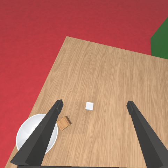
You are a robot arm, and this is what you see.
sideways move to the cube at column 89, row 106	Left: 2.6 centimeters.
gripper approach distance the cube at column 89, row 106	14.6 centimeters.
